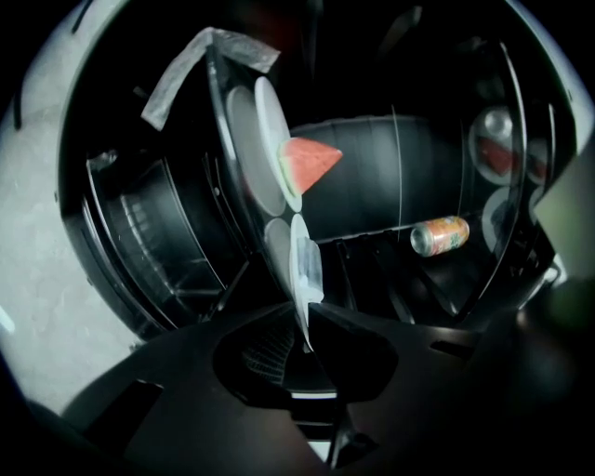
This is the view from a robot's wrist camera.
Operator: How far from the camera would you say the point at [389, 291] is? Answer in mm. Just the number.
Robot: 190
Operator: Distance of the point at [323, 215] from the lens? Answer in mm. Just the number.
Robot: 326
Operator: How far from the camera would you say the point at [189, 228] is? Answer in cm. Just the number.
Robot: 22.6
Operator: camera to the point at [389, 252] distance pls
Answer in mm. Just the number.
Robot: 266
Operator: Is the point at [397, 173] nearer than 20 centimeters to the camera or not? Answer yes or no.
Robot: no
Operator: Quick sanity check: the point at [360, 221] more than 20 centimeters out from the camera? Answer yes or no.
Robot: yes
